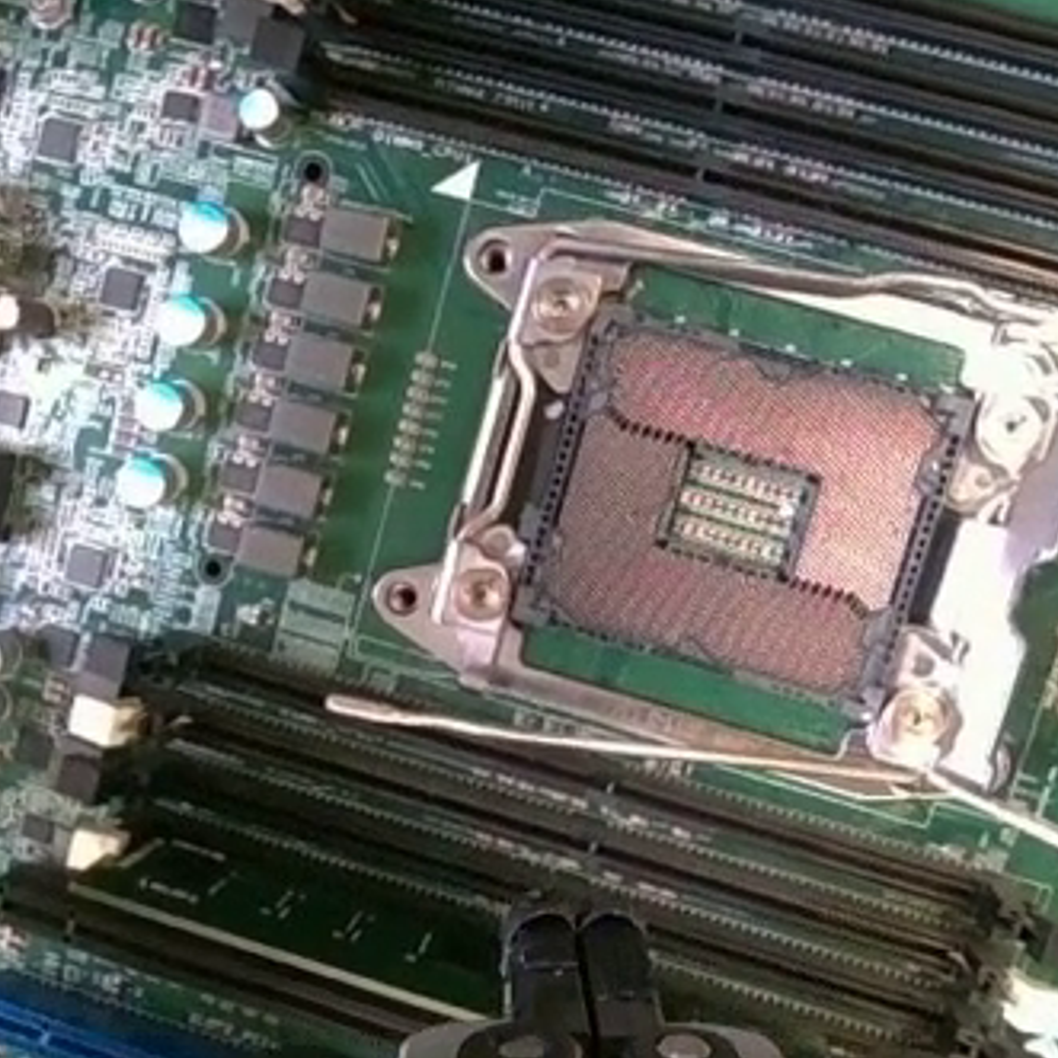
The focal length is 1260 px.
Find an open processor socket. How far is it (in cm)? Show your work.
Pixel: (739, 490)
Edges: (483, 425), (1026, 572)
Size in the image = √((1026 − 483)² + (572 − 425)²) = 563 px
True size ≈ 8.4 cm
Depth = focal length × true size / size in the image = 1260 × 8.4 / 563 = 18.8 cm
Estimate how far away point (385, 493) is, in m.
0.203
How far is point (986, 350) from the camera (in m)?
0.189
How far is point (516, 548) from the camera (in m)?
0.199
